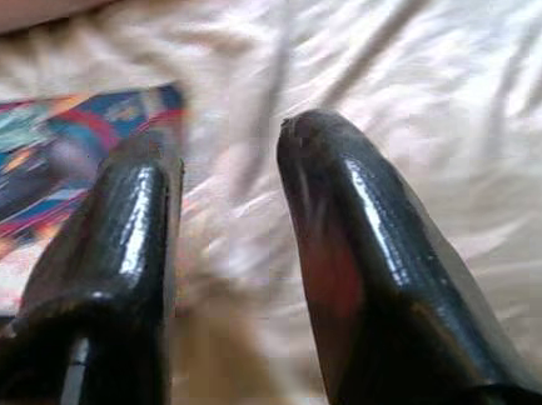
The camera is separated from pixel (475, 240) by 0.259 m.
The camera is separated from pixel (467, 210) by 0.270 m.
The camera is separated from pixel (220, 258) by 0.244 m.
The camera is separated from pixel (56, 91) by 0.335 m.
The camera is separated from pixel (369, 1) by 0.387 m.
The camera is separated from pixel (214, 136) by 0.301 m.
